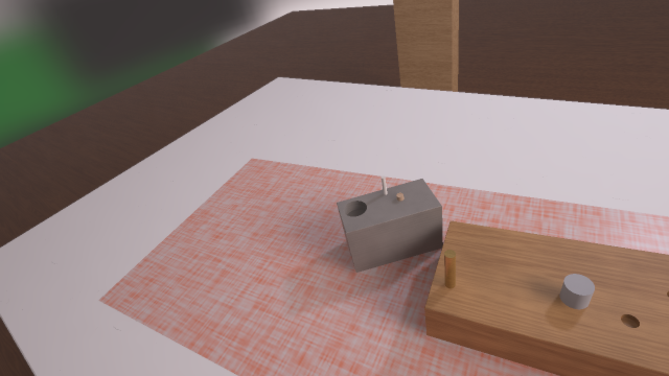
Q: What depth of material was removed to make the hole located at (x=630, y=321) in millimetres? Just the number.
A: 5
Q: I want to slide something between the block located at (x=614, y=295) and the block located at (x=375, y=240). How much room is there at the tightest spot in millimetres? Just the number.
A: 9
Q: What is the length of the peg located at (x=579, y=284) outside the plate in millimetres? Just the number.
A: 21
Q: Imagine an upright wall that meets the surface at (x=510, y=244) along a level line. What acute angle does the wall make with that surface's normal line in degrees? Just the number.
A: 0
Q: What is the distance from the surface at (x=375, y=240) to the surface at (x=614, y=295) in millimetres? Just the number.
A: 230
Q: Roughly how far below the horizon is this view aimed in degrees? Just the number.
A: 37
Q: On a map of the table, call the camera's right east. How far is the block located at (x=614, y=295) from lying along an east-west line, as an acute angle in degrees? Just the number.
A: 25
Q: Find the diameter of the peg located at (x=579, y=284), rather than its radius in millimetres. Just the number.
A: 22
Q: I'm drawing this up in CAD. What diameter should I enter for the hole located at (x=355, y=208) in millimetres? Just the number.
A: 29
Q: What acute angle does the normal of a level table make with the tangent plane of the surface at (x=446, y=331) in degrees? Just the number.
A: 0
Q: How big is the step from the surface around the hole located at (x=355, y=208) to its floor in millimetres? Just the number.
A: 15
